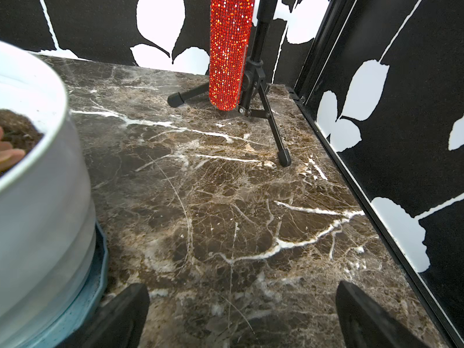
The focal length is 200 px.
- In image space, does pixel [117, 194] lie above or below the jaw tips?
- above
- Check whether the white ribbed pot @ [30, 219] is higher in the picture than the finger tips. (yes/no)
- yes
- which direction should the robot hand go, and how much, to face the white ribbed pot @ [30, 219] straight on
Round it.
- 7 centimetres to the left, 5 centimetres up
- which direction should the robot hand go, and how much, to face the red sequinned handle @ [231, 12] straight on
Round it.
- 1 centimetre to the left, 13 centimetres up
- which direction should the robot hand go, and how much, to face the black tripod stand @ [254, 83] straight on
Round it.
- 2 centimetres to the right, 8 centimetres up
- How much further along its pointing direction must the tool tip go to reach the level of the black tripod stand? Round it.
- around 22 centimetres
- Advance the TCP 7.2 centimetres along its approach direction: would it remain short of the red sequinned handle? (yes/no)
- yes
